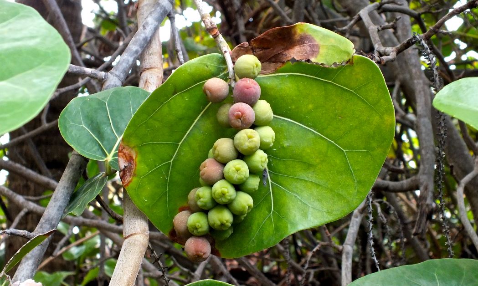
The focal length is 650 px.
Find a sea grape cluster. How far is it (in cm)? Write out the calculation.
Position in the image: (228, 164)
Endpoints: (198, 261), (256, 58)
Size in pixels = sqrt((256 - 198)**2 + (261 - 58)**2) = 211 px
True size ~ 12.3 cm
Depth = focal length * true size / size in pixels = 650 * 12.3 / 211 = 37.9 cm
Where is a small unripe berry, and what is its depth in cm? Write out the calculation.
Position in the image: (246, 91)
Endpoints: (232, 90), (260, 92)
Size in pixels = sqrt((260 - 232)**2 + (92 - 90)**2) = 28 px
True size ~ 1.6 cm
Depth = focal length * true size / size in pixels = 650 * 1.6 / 28 = 37.1 cm
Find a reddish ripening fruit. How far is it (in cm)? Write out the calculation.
Position in the image: (182, 224)
Endpoints: (182, 211), (183, 238)
Size in pixels = sqrt((183 - 182)**2 + (238 - 211)**2) = 27 px
True size ~ 1.7 cm
Depth = focal length * true size / size in pixels = 650 * 1.7 / 27 = 40.9 cm
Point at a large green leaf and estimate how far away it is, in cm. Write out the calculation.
Position in the image: (298, 157)
Endpoints: (126, 165), (393, 130)
Size in pixels = sqrt((393 - 126)**2 + (165 - 130)**2) = 269 px
True size ~ 17.1 cm
Depth = focal length * true size / size in pixels = 650 * 17.1 / 269 = 41.3 cm
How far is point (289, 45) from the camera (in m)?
0.403
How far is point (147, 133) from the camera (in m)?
0.404
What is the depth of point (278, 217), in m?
0.414
